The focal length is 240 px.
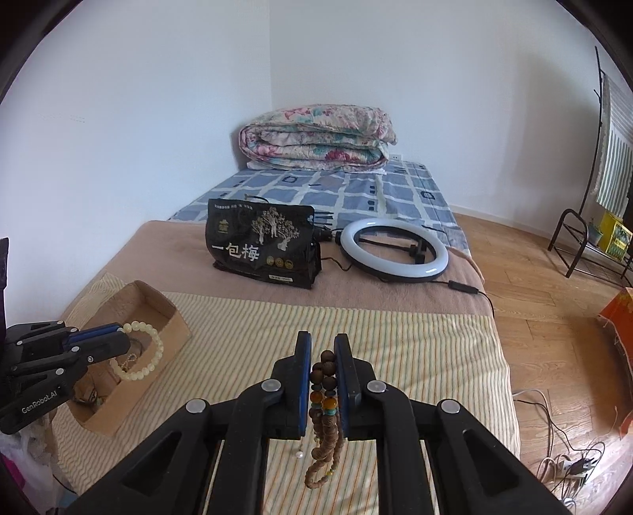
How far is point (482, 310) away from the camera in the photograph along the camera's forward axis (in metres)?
0.399

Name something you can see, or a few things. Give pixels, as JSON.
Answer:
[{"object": "box", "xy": [131, 317]}]

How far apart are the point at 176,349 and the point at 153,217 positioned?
1.978 ft

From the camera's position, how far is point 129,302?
1.213 ft

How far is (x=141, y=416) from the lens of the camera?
0.239 meters

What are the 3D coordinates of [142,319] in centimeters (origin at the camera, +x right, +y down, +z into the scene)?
(-33.3, 8.4, 37.0)

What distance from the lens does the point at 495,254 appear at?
3.668ft

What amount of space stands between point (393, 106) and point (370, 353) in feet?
4.786

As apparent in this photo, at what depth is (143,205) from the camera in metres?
0.639

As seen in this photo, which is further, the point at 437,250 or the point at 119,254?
the point at 119,254

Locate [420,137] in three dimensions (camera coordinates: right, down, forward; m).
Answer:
(0.640, -0.858, 1.249)

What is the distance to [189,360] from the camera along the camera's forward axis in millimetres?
322

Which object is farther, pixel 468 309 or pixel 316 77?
pixel 316 77

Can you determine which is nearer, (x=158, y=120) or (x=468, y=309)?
(x=468, y=309)

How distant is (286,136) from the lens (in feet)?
3.306

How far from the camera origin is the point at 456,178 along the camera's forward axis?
53.06 inches

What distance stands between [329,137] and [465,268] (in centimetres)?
82.7

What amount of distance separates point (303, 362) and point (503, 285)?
4.015 feet
